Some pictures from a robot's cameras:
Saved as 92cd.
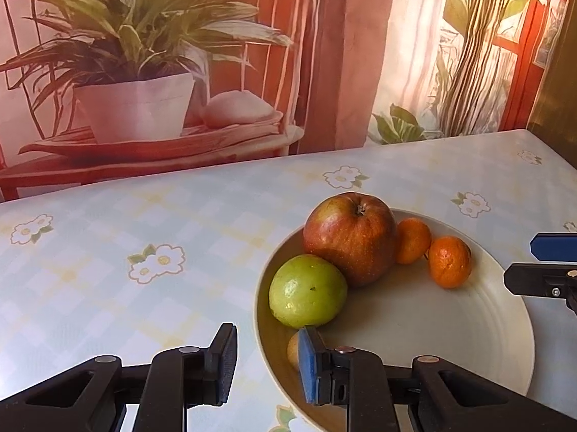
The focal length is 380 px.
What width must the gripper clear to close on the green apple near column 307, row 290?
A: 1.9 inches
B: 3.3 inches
A
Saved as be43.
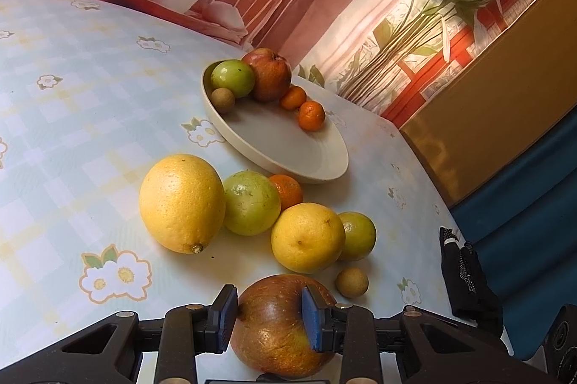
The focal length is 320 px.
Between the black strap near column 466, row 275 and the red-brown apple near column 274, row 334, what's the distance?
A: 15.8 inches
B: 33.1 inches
A
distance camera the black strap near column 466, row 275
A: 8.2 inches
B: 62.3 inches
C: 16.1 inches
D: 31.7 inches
C
